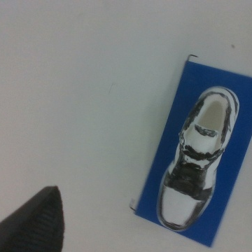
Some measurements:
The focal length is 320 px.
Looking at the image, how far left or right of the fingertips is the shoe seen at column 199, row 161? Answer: Right by 4.4 cm
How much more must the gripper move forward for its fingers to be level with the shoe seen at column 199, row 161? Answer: 17.9 cm
